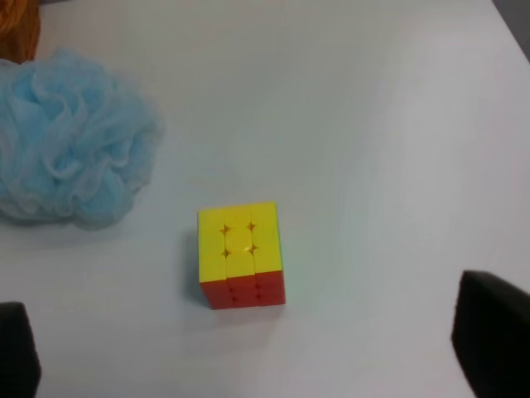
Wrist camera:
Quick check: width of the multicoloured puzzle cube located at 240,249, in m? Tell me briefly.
The multicoloured puzzle cube located at 240,249 is roughly 0.044 metres across.
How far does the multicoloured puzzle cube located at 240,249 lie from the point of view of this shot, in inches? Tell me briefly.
The multicoloured puzzle cube located at 240,249 lies at roughly 10.7 inches from the camera.
